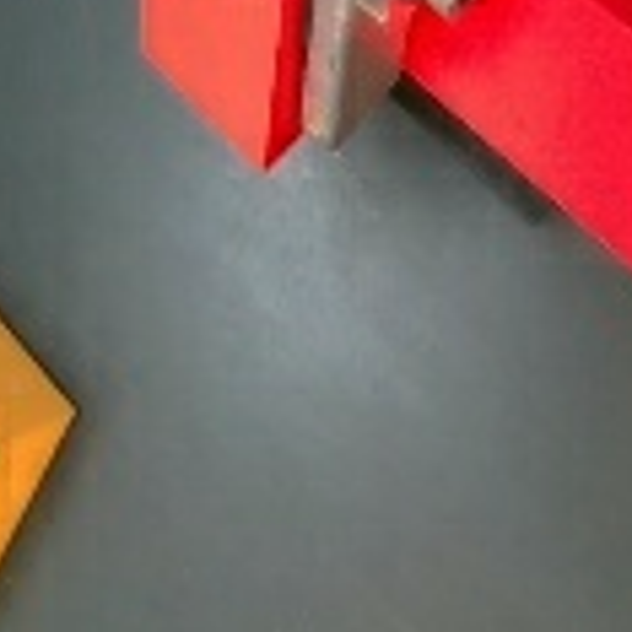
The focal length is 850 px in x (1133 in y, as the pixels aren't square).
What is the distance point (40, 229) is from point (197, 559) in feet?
0.323

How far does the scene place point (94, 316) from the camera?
28.2 centimetres

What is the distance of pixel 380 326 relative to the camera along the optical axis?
0.865 ft

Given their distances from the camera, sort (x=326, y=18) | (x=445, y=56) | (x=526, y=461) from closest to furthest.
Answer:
(x=326, y=18)
(x=445, y=56)
(x=526, y=461)

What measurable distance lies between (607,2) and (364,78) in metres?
0.039

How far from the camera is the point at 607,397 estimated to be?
0.253 m

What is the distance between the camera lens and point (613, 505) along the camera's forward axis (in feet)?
0.835

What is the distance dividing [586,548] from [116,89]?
7.01 inches

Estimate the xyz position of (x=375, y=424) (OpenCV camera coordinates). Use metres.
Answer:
(0.017, 0.024, 0.266)

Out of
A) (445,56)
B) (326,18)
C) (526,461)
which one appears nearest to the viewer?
(326,18)

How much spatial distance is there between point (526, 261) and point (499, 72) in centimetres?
10.9

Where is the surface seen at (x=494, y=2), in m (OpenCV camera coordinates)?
(0.030, -0.040, 0.146)

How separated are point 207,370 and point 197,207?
3.9cm

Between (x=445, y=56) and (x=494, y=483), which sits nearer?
(x=445, y=56)

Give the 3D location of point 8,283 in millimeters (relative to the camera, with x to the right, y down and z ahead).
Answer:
(-108, -8, 288)

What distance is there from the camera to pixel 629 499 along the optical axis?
0.254 m

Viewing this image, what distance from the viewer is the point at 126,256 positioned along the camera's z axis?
0.278 meters

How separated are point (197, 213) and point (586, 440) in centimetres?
12.6

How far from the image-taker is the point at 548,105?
0.147 meters

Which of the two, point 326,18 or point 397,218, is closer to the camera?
point 326,18

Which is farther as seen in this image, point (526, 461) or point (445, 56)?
point (526, 461)

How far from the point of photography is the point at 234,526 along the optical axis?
0.277 metres

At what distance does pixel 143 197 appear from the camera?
0.276 meters
